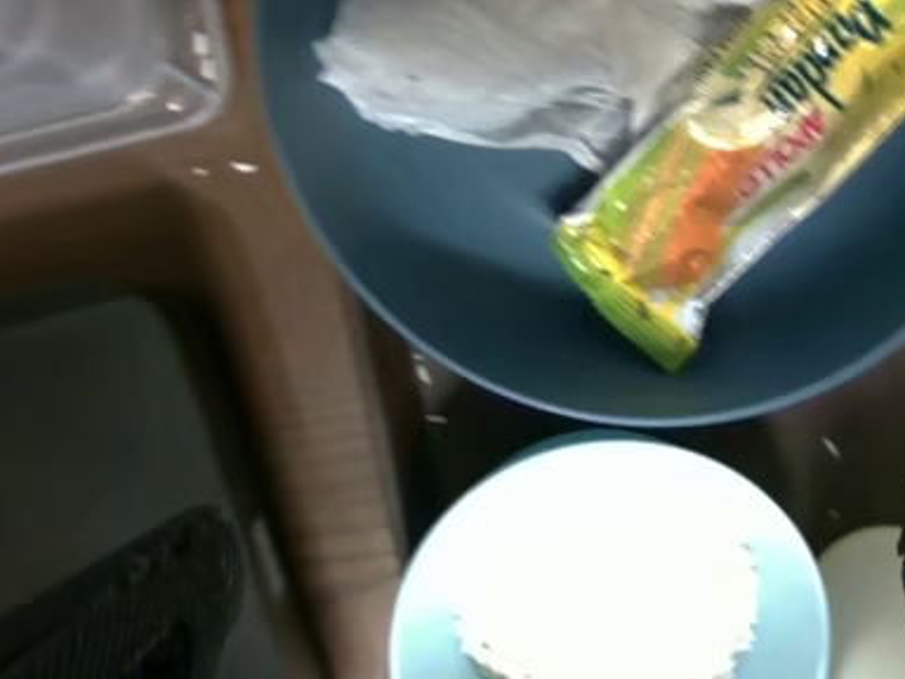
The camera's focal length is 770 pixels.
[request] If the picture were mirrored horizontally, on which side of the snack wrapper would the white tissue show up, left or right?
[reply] Right.
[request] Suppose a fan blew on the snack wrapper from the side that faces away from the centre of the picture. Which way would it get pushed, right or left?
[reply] Left.
